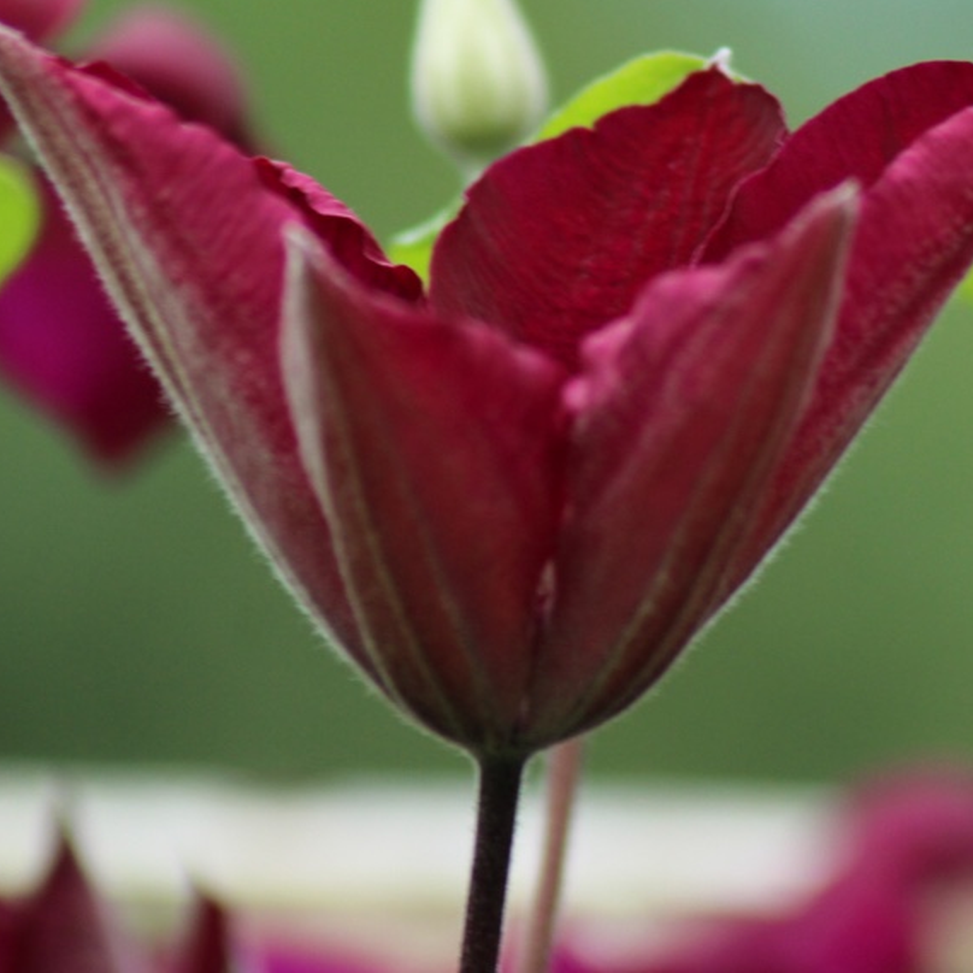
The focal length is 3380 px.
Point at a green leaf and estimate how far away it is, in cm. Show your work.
Location: (573, 113)
Edges: (392, 257), (683, 52)
Size in the image = √((683 − 392)² + (257 − 52)²) = 356 px
True size ≈ 3.0 cm
Distance = focal length × true size ÷ size in the image = 3380 × 3.0 ÷ 356 = 28.5 cm
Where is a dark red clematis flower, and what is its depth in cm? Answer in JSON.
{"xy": [548, 356], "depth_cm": 25.2}
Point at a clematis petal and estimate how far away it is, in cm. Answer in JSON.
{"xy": [185, 286], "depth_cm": 23.8}
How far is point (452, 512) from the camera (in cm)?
23.8
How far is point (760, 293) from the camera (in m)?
0.23
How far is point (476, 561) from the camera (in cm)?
23.9
